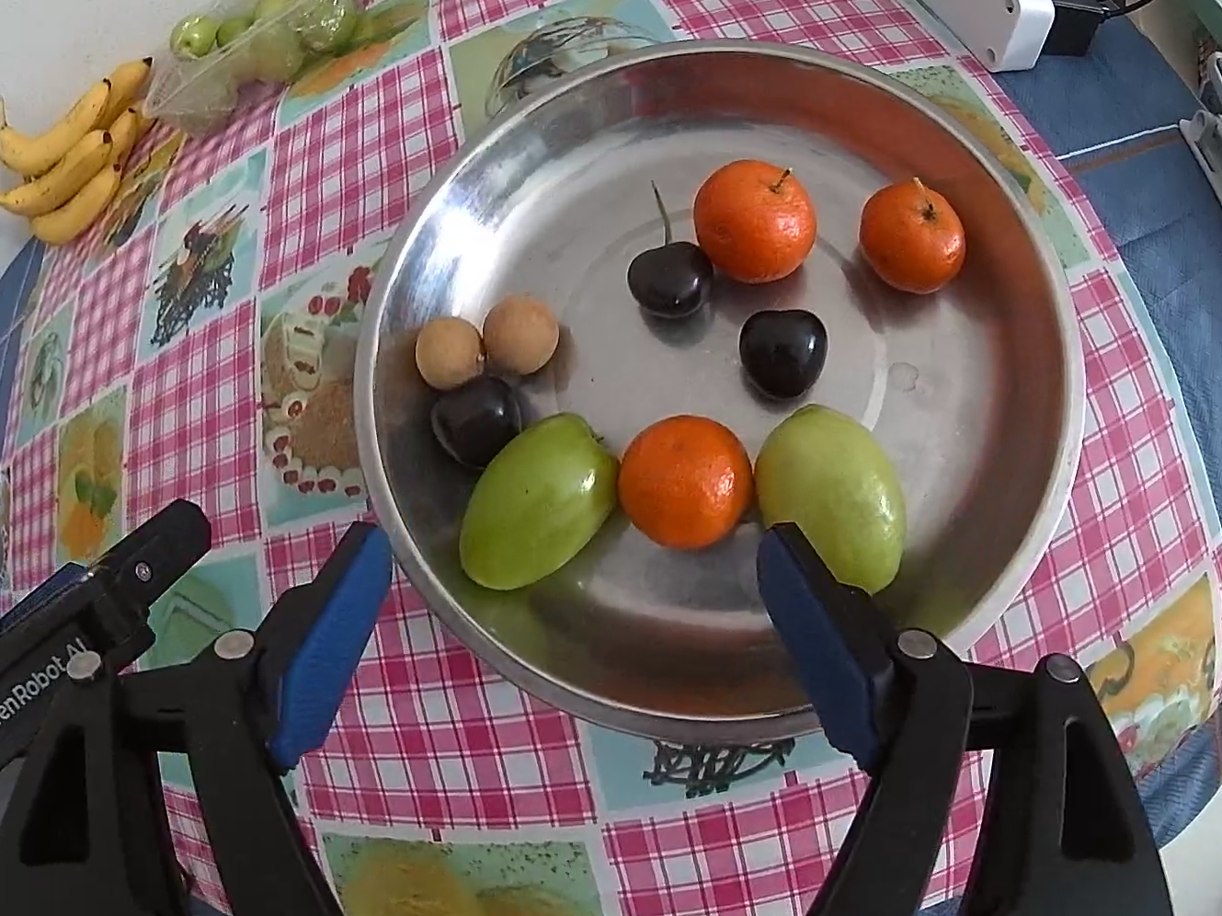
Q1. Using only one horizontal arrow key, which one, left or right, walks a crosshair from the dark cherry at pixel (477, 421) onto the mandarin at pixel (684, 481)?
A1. right

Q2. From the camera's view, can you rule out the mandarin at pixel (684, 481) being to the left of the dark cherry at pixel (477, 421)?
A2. yes

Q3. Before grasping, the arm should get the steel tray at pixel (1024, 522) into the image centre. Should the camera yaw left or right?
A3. right

